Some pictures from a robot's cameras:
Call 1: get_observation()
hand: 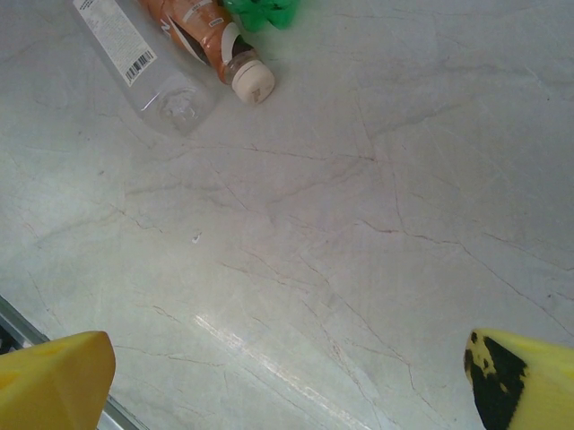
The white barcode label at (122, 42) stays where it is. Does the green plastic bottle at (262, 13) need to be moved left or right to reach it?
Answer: left
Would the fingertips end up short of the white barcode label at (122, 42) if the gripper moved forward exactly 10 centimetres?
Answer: Yes.
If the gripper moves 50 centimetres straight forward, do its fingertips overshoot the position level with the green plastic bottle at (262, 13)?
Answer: Yes.
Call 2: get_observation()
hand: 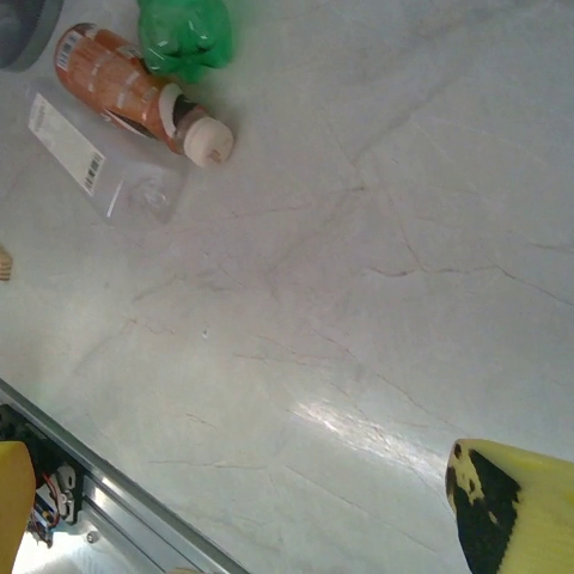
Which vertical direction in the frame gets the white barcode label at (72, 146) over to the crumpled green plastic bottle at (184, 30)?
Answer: up
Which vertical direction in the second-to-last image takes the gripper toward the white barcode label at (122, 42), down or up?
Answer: up
